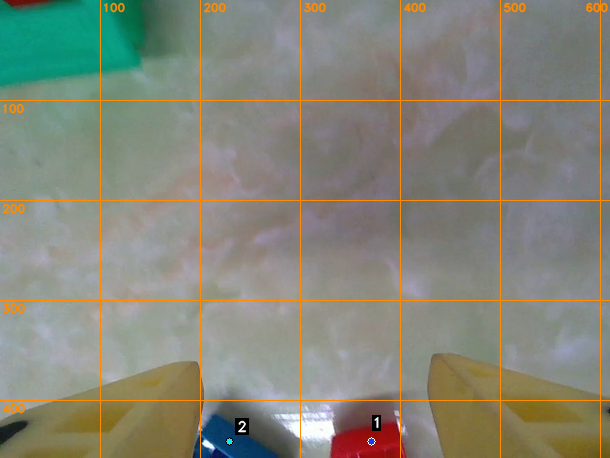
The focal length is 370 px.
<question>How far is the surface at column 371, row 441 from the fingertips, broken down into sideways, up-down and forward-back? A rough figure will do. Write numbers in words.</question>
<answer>One inch right / three inches down / two inches forward.</answer>
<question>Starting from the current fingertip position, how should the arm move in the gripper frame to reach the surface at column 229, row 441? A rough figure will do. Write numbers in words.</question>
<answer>Two inches left / three inches down / two inches forward.</answer>
